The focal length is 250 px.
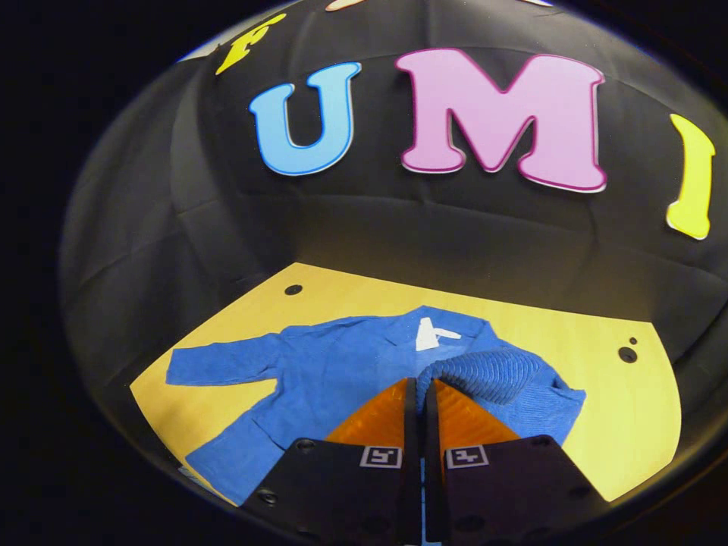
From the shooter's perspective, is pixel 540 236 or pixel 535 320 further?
pixel 535 320

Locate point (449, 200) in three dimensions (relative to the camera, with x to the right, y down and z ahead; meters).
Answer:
(0.153, -0.154, 0.414)

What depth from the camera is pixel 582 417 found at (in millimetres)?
187

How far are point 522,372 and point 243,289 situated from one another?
3.233 feet

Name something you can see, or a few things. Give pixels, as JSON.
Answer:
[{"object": "table", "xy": [633, 432]}]

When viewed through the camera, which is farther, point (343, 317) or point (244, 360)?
point (343, 317)

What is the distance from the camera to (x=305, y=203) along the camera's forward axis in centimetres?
60.1

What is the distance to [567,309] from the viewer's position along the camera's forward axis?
410 millimetres

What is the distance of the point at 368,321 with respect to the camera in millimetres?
505

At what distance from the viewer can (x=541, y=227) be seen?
345mm

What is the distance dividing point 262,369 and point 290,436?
164mm

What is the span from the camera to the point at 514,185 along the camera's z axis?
1.069 ft

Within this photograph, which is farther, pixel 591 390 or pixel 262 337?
pixel 262 337

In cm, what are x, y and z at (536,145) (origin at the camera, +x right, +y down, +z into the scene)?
(25.3, -23.3, 25.8)

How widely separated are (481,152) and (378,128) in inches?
7.70

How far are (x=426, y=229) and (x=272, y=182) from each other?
44.1 centimetres

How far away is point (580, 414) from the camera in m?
0.194

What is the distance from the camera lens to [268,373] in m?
0.388
